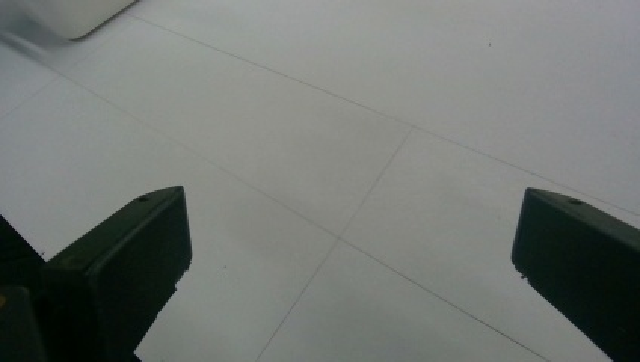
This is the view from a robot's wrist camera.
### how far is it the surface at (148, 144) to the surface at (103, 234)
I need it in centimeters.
I get 20 centimeters.

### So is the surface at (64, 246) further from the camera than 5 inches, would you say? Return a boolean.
True

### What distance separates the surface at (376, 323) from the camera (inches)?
About 6 inches.

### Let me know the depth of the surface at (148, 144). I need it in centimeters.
Looks like 24 centimeters.

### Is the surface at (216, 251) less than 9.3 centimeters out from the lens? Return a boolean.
False

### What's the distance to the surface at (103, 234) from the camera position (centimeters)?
About 6 centimeters.

